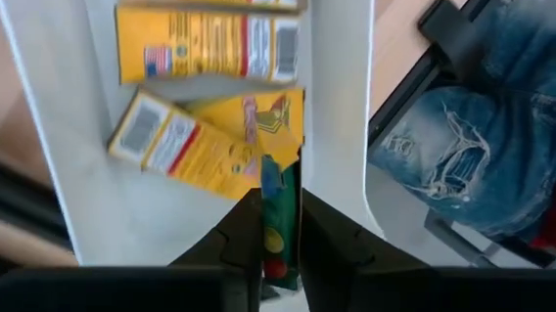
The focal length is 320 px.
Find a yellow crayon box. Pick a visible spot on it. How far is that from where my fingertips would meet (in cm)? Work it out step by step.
Where the fingertips would meet: pixel (274, 198), depth ~ 11.0 cm
Yellow crayon box: pixel (178, 43), depth ~ 15.7 cm
Ahead = object depth - fingertip depth = 15.7 - 11.0 = 4.7 cm
Right of the fingertips ~ -4.3 cm
Down from the fingertips ~ -6.9 cm
Distance = sqrt(ahead**2 + right**2 + down**2) = sqrt(4.7**2 + (-4.3)**2 + (-6.9)**2) = 9.4 cm
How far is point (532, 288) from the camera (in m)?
0.035
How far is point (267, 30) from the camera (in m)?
0.165
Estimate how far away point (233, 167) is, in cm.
18.1
